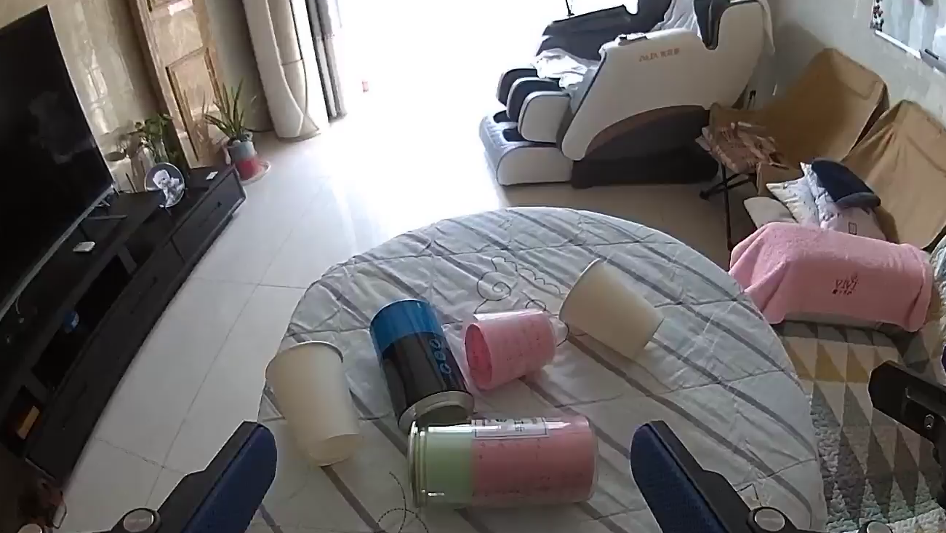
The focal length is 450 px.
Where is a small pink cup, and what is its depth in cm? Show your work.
Position in the image: (510, 347)
Edge pixels: (512, 311), (519, 377)
Apparent size = √((519 - 512)² + (377 - 311)²) = 66 px
Actual size ≈ 5.8 cm
Distance from the camera = focal length · actual size / apparent size = 450 · 5.8 / 66 = 39.5 cm
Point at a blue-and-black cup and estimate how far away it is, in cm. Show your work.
Position in the image: (419, 362)
Edge pixels: (384, 377), (451, 353)
Apparent size = √((451 - 384)² + (377 - 353)²) = 71 px
Actual size ≈ 6.0 cm
Distance from the camera = focal length · actual size / apparent size = 450 · 6.0 / 71 = 38.0 cm
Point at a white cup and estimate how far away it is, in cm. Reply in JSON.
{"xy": [315, 402], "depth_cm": 33.8}
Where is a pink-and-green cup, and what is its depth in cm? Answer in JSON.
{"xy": [504, 462], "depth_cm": 29.1}
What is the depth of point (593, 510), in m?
0.31
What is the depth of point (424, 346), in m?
0.37
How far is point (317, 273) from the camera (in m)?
1.64
